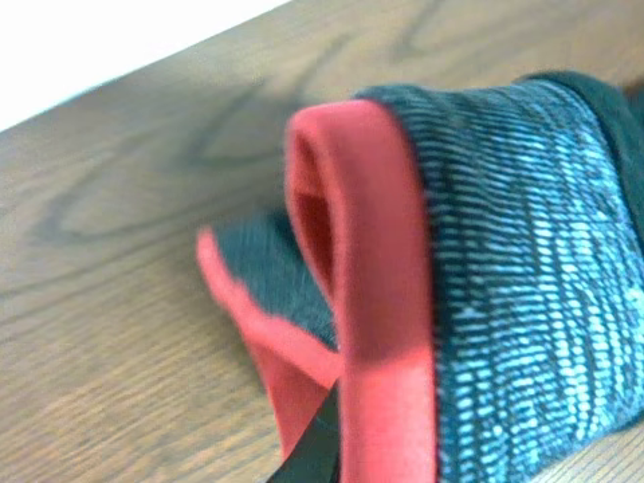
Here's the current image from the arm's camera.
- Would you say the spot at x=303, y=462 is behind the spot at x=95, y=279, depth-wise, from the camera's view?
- Nope.
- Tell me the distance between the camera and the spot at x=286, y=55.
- 37.8 cm.
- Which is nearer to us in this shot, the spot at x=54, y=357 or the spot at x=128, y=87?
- The spot at x=54, y=357.
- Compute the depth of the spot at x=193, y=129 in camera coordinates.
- 35.6 cm.
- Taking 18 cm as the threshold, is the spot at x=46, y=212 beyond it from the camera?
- Yep.
